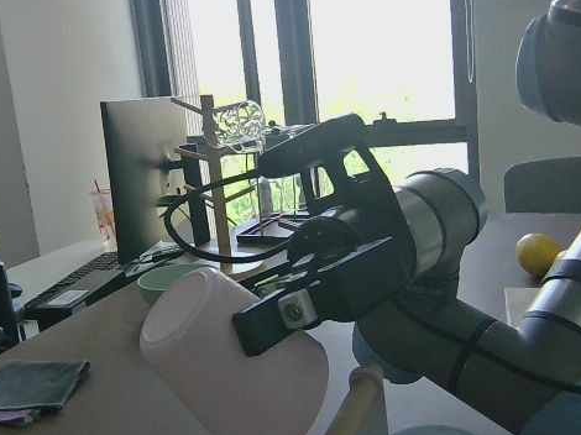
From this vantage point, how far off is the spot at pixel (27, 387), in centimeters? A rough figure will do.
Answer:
Approx. 69cm.
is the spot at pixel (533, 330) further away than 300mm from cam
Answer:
Yes.
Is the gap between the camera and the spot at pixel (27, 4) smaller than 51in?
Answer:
No.
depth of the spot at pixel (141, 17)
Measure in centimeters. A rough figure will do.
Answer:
Approx. 321cm.
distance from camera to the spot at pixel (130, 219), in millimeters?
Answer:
Approx. 1151mm.
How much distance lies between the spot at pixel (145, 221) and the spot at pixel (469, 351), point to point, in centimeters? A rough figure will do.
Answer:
Approx. 94cm.
